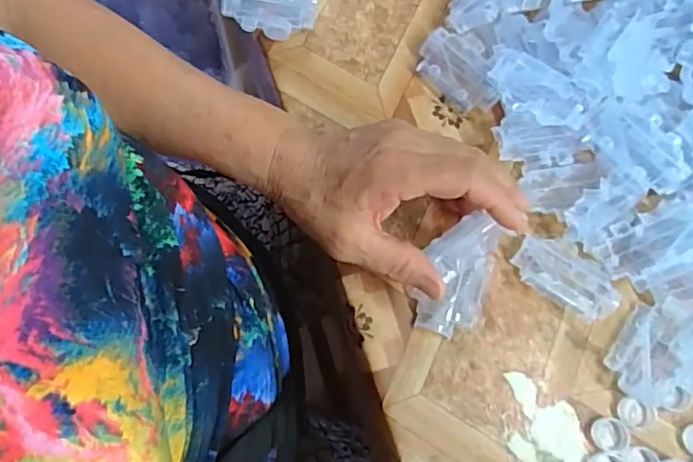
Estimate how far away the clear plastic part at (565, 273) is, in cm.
36.3
